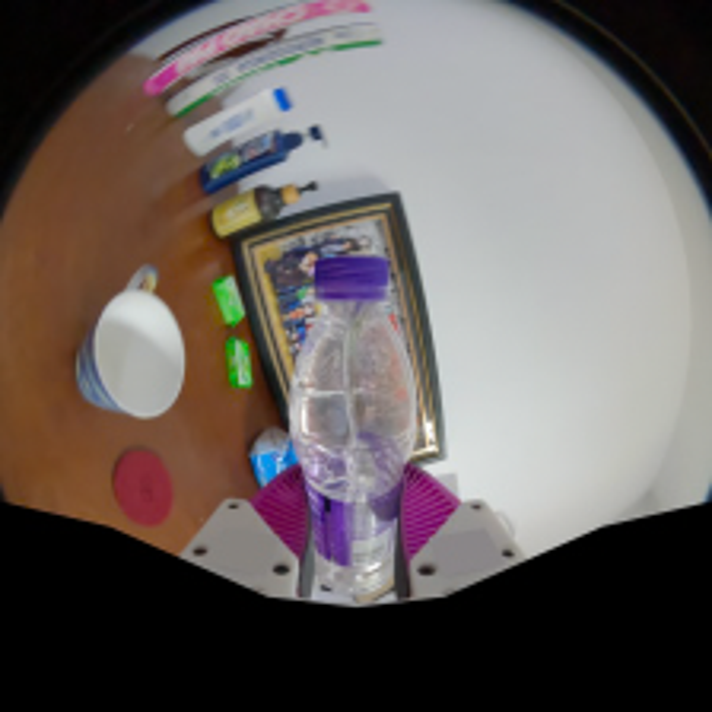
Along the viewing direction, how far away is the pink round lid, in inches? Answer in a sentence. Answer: The camera depth at the pink round lid is 8.1 inches.
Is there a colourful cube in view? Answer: no
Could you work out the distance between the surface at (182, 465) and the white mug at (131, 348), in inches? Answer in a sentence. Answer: Measured point to point, the surface at (182, 465) and the white mug at (131, 348) are 6.8 inches apart.
